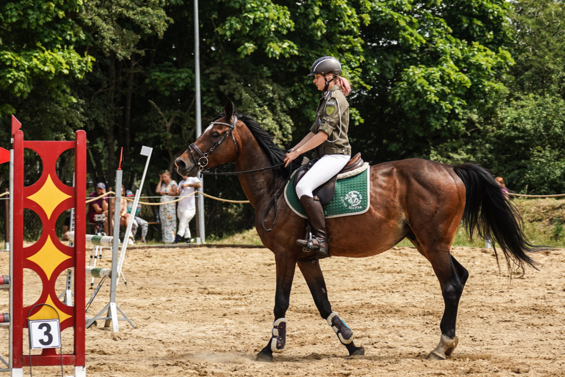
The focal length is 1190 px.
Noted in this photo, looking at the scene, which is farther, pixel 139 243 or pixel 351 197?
pixel 139 243

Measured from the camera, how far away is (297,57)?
1545 inches

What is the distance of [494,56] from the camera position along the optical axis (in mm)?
42187

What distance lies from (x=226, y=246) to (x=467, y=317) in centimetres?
1724

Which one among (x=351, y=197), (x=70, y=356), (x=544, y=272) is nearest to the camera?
(x=70, y=356)

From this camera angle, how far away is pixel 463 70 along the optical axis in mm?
42500

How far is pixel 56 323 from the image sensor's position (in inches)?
335

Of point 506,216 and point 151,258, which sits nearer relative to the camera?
point 506,216

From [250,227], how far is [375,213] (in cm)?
3302

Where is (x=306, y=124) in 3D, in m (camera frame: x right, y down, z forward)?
(0.86, -2.27, 42.47)

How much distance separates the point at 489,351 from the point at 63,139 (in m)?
23.9

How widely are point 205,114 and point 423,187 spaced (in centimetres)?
2846

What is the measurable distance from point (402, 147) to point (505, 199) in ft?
115

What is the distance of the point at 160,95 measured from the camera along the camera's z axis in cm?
4084

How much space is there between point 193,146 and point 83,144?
10.1ft

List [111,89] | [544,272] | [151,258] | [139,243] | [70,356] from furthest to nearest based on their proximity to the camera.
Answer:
[111,89] → [139,243] → [151,258] → [544,272] → [70,356]

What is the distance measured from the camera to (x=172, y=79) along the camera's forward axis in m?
36.9

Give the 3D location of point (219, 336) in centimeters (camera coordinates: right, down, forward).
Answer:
(-69, 161, 1301)

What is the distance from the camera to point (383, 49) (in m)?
43.6

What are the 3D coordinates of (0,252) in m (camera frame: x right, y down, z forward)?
(-6.65, 1.50, 28.09)

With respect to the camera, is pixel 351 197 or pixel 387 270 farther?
pixel 387 270

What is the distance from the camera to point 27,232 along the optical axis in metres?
36.4

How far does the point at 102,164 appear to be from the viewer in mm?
49719
